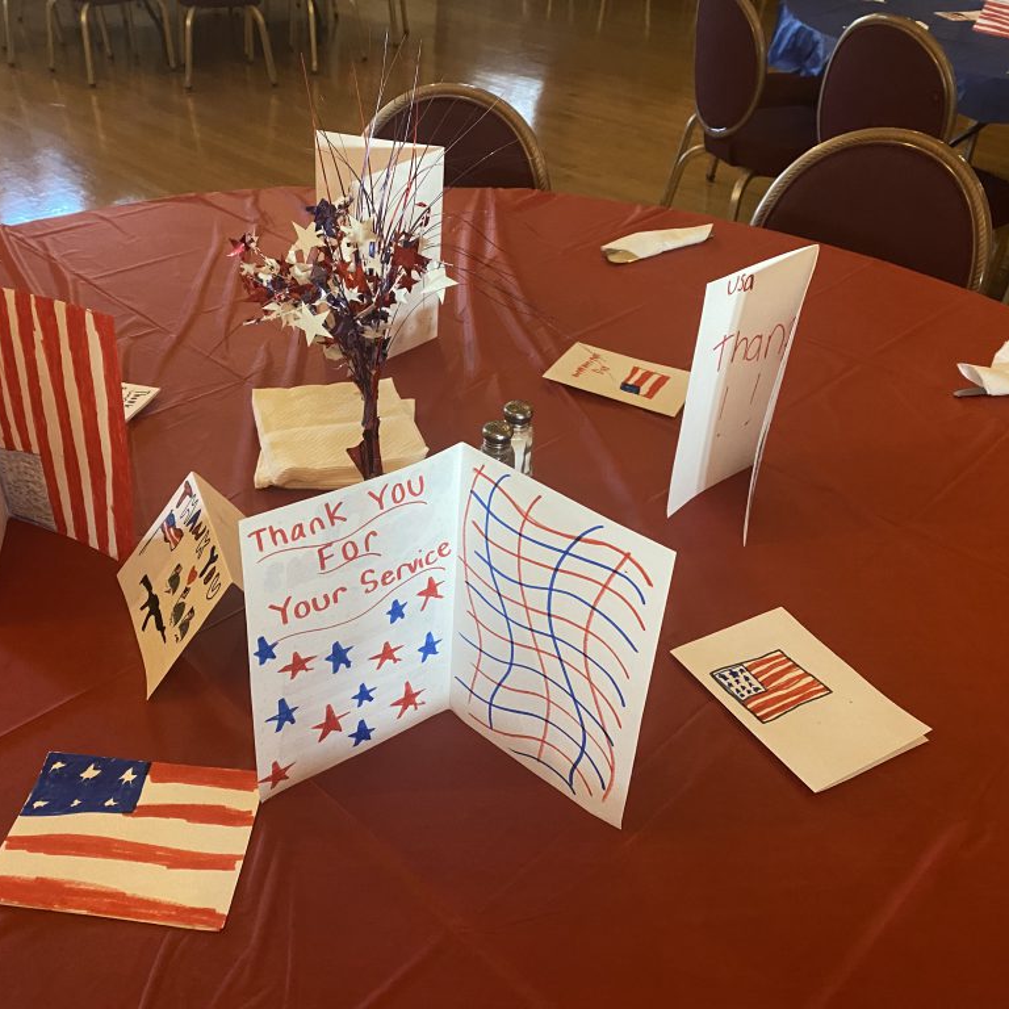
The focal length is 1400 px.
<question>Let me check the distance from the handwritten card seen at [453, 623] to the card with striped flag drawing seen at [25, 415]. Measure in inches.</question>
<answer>14.2</answer>
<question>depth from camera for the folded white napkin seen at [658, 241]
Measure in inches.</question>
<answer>60.3</answer>
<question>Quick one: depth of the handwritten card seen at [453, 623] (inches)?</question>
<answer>36.3</answer>
